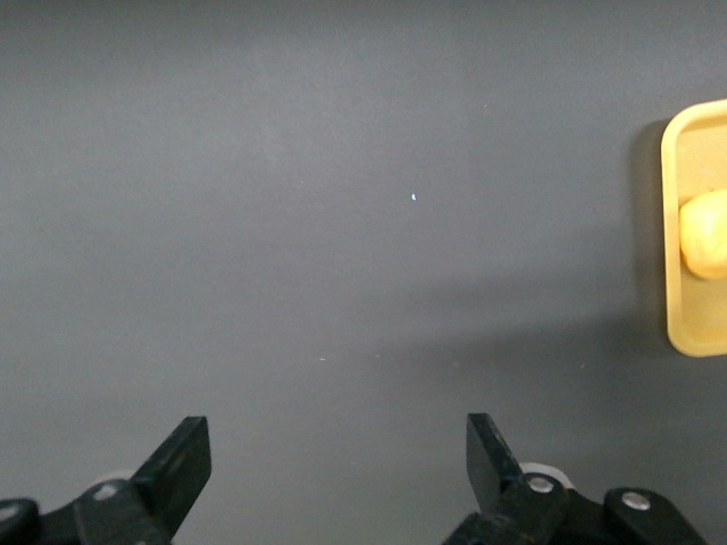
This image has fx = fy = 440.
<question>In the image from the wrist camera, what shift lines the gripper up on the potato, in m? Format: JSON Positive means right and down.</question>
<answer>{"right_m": 0.344, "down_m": -0.082}</answer>
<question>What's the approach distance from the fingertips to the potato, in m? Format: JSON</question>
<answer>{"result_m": 0.274}</answer>
